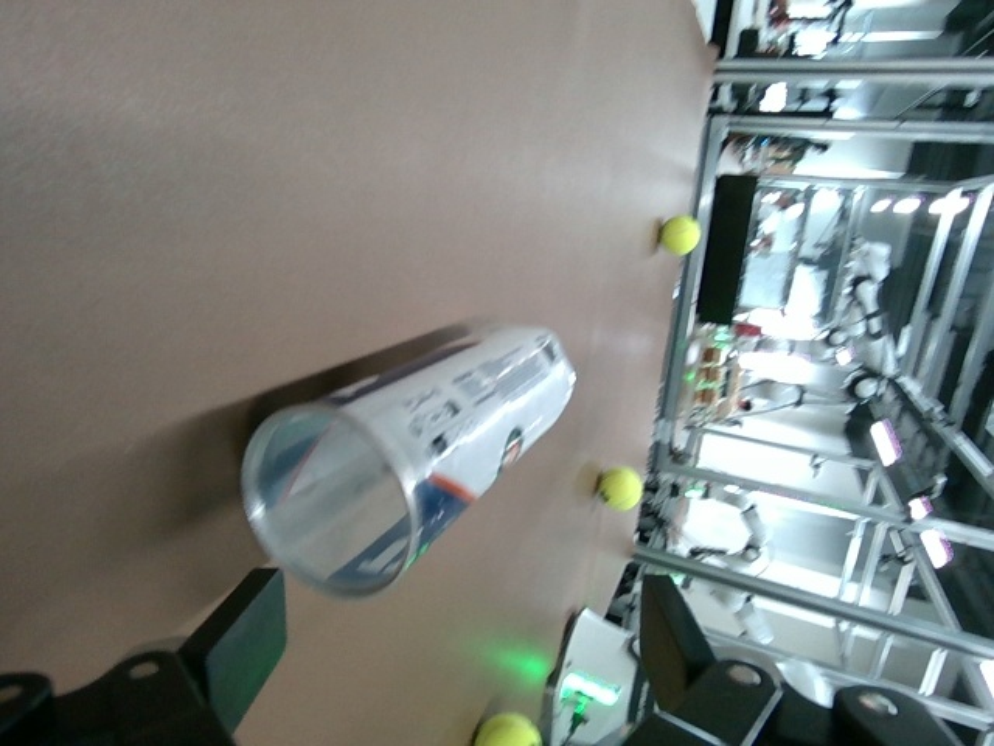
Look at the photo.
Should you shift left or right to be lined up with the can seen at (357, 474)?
Left
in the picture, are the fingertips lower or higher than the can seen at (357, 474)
Lower
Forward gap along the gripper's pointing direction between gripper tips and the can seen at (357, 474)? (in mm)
79 mm
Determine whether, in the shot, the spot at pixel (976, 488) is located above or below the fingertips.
Above
